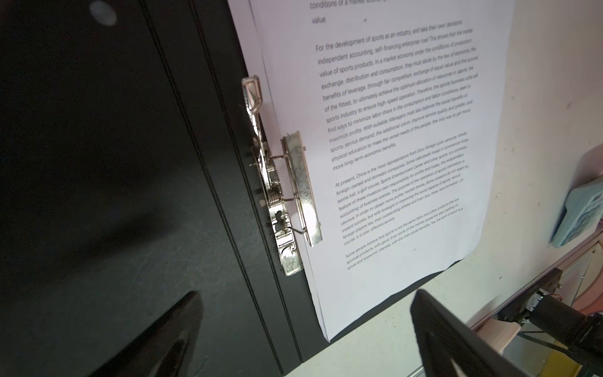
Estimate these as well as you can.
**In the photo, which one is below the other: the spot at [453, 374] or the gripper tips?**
The spot at [453, 374] appears below the gripper tips in the photo.

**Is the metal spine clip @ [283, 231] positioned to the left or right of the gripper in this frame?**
For the metal spine clip @ [283, 231], it's left.

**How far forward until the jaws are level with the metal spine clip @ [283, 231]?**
Roughly 6.2cm.

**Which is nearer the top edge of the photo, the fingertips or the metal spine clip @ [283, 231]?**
The metal spine clip @ [283, 231] is closer to the top edge than the fingertips.

